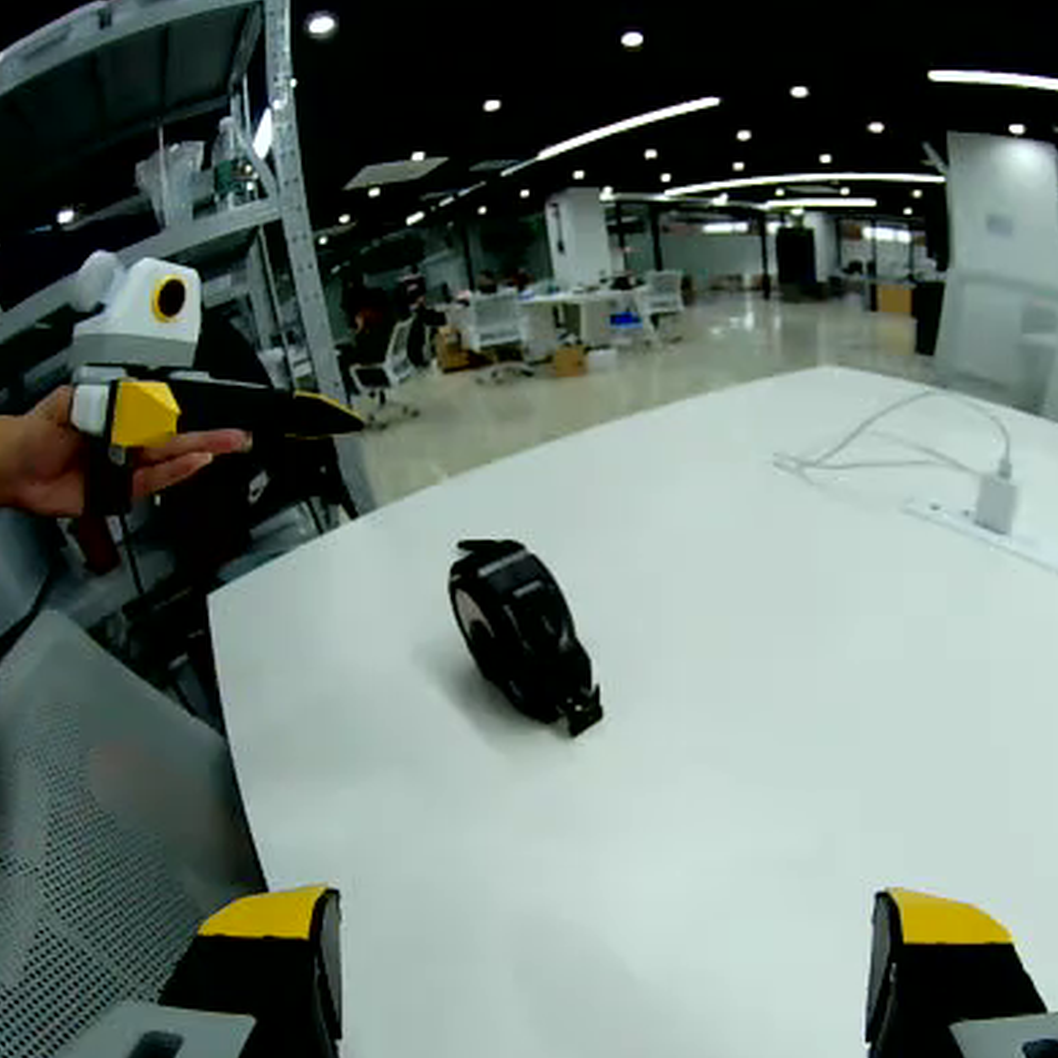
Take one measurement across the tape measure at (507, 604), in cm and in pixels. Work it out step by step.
True size ≈ 10.7 cm
Opposite edges: (482, 541), (556, 722)
Apparent size = √((556 - 482)² + (722 - 541)²) = 196 px
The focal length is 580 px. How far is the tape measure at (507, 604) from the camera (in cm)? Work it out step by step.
Depth = focal length × true size / apparent size = 580 × 10.7 / 196 = 31.7 cm
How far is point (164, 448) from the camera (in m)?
0.240
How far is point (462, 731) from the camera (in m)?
0.313
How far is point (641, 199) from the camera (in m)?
4.487
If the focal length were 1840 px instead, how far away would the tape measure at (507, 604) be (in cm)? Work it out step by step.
Depth = focal length × true size / apparent size = 1840 × 10.7 / 196 = 100.4 cm
